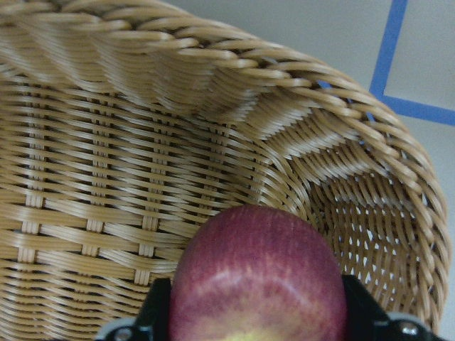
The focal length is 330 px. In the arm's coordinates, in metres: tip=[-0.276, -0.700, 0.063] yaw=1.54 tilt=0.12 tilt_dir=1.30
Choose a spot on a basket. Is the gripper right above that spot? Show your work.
Basket: pixel (152, 117)
Going straight down, the gripper lands at: (237, 249)
Error right in the image ≈ -0.049 m
Error up in the image ≈ 0.085 m
Image right, in the arm's axes = (cos(yaw), sin(yaw)) = (cos(1.54), sin(1.54)) = (0.031, 1.000)
Image up, in the arm's axes = (-sin(yaw), cos(yaw)) = (-1.000, 0.031)
Move = error right × image right + error up × image up = -0.049 × (0.031, 1.000) + 0.085 × (-1.000, 0.031) = (-0.087, -0.046) m
Goal = tip + move = (-0.276, -0.700) + (-0.087, -0.046) = (-0.363, -0.746) m
Distance to move = √((-0.087)² + (-0.046)²) = 0.098 m
Lined up (within 0.02 m)? 0.098 ≥ 0.02, so no
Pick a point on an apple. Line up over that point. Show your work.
Apple: pixel (258, 276)
Going straight down, the gripper lands at: (237, 249)
Error right in the image ≈ -0.006 m (measured in the arm's xy plane; from this camera angle, the point appears right of the landing spot)
Error up in the image ≈ 0.027 m (measured in the arm's xy plane; from this camera angle, the point appears below the landing spot)
Image right, in the arm's axes = (cos(yaw), sin(yaw)) = (cos(1.54), sin(1.54)) = (0.031, 1.000)
Image up, in the arm's axes = (-sin(yaw), cos(yaw)) = (-1.000, 0.031)
Move = error right × image right + error up × image up = -0.006 × (0.031, 1.000) + 0.027 × (-1.000, 0.031) = (-0.027, -0.005) m
Goal = tip + move = (-0.276, -0.700) + (-0.027, -0.005) = (-0.303, -0.705) m
Distance to move = √((-0.027)² + (-0.005)²) = 0.027 m
Already lined up (within 0.02 m)? 0.027 ≥ 0.02, so no
